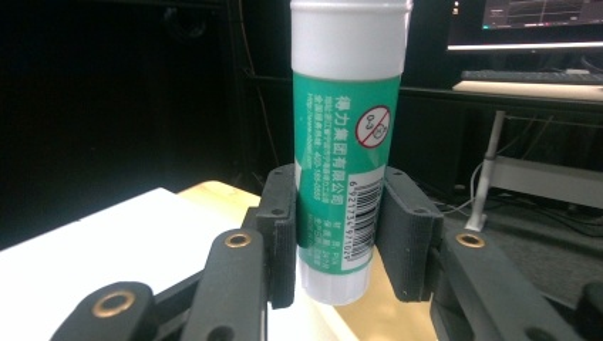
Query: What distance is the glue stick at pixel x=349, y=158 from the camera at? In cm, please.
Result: around 7.6 cm
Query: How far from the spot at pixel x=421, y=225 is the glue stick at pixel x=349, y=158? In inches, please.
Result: around 0.9 in
